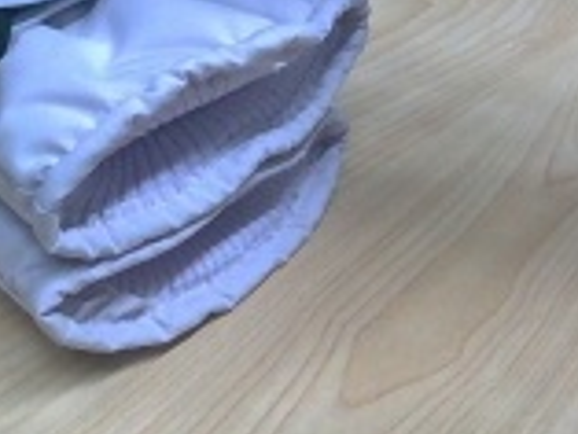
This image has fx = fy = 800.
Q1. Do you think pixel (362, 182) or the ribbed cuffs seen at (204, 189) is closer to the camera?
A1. Pixel (362, 182) and the ribbed cuffs seen at (204, 189) differ in depth, and the closer of them is the ribbed cuffs seen at (204, 189).

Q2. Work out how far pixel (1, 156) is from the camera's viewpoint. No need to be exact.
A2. Pixel (1, 156) appears at a camera distance of 16 cm.

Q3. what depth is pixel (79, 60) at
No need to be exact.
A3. From where the picture was taken, pixel (79, 60) is about 17 cm away.

